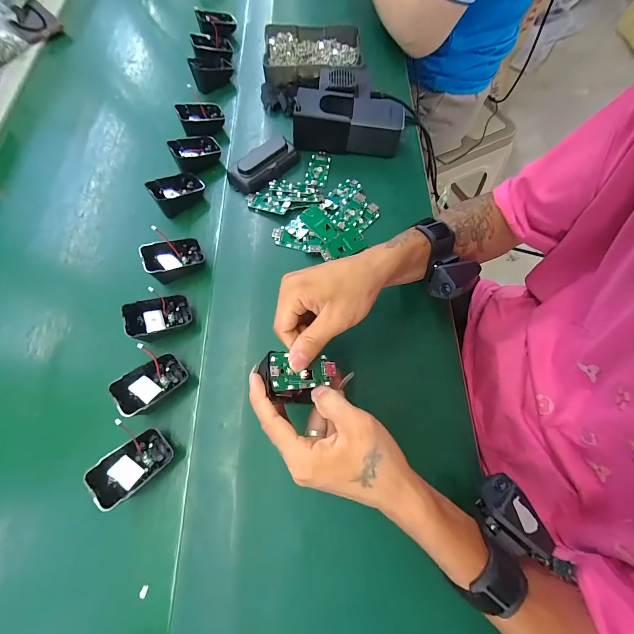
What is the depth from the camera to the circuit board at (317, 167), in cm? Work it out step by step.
Edge pixels: (323, 152), (315, 186)
Real span parallel to the image plane ≈ 5.2 cm
Span in pixels = √((323 − 315)² + (186 − 152)²) = 35 px
Focal length ≈ 300 px
Distance from the camera = focal length × real span / span in pixels = 300 × 5.2 / 35 = 44.6 cm
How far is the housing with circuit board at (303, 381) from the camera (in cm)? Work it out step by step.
Edge pixels: (256, 372), (336, 379)
Real span parallel to the image plane ≈ 7.2 cm
Span in pixels = √((336 − 256)² + (379 − 372)²) = 80 px
Distance from the camera = focal length × real span / span in pixels = 300 × 7.2 / 80 = 27.0 cm
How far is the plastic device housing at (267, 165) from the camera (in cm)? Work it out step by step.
Edge pixels: (235, 189), (291, 144)
Real span parallel to the image plane ≈ 10.5 cm
Span in pixels = √((291 − 235)² + (189 − 144)²) = 72 px
Distance from the camera = focal length × real span / span in pixels = 300 × 10.5 / 72 = 43.8 cm
